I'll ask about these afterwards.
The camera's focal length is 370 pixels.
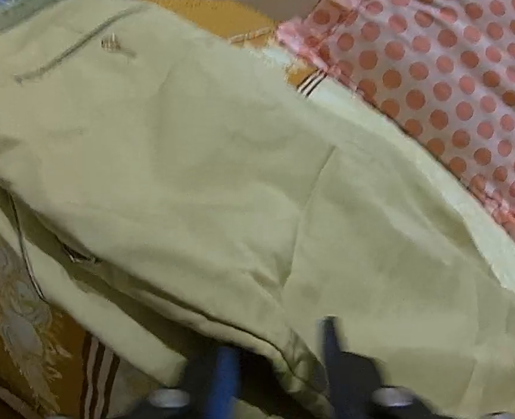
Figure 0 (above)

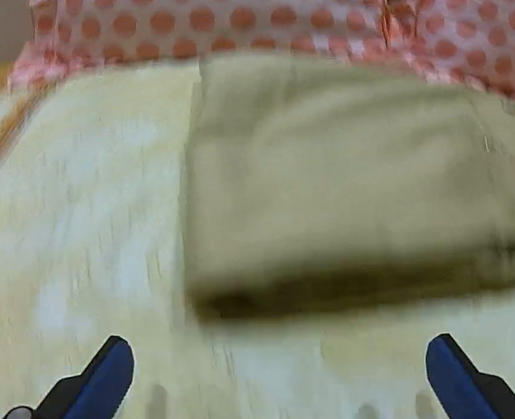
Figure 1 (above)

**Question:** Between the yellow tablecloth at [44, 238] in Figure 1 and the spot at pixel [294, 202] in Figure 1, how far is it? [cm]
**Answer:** 14.0

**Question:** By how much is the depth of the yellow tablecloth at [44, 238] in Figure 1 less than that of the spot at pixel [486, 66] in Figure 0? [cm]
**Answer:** 25.4

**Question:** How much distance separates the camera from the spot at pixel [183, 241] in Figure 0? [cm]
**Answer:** 11.6

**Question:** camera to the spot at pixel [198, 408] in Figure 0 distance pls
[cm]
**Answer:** 7.3

